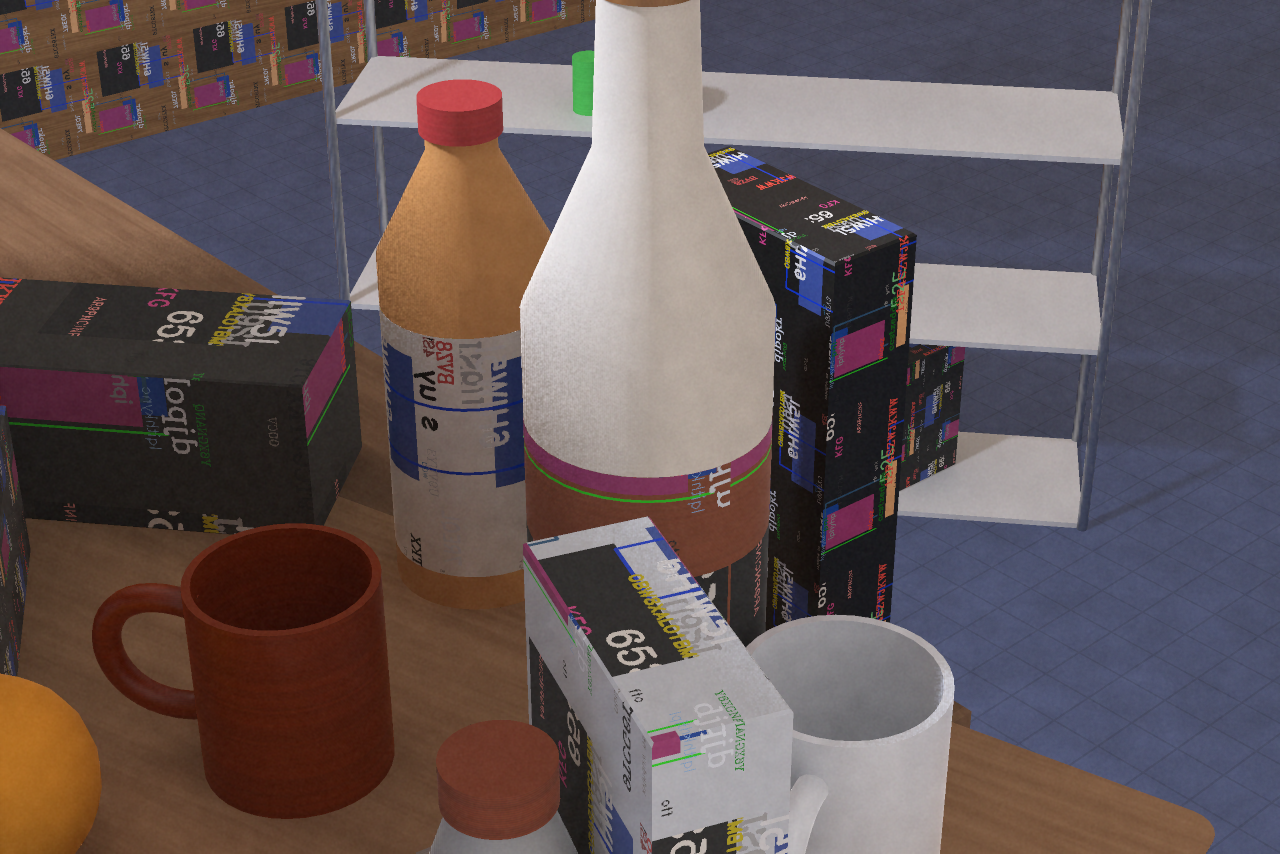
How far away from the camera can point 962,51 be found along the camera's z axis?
3618 millimetres

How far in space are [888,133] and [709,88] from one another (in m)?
0.22

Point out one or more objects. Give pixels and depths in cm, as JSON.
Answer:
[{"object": "mug", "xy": [275, 688], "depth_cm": 70.2}]

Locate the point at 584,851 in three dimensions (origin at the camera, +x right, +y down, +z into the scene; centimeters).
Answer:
(-1.5, 11.2, 57.5)

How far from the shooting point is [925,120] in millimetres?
2239

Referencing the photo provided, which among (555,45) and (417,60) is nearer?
(417,60)

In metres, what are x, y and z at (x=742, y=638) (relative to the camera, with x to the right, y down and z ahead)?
(0.032, 0.066, 0.678)

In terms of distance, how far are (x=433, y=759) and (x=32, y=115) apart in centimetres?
262.4

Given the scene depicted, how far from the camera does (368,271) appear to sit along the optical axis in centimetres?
242.2

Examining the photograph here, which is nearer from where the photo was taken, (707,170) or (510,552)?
(707,170)

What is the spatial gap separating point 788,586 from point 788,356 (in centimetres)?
8.7

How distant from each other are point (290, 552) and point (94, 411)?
151 mm

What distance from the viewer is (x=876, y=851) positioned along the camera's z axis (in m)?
0.65

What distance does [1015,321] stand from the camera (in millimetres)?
2317

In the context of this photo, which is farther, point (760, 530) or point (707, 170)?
point (760, 530)

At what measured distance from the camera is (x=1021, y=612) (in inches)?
88.08

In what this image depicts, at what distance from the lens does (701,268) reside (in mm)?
614

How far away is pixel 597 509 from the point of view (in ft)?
2.10
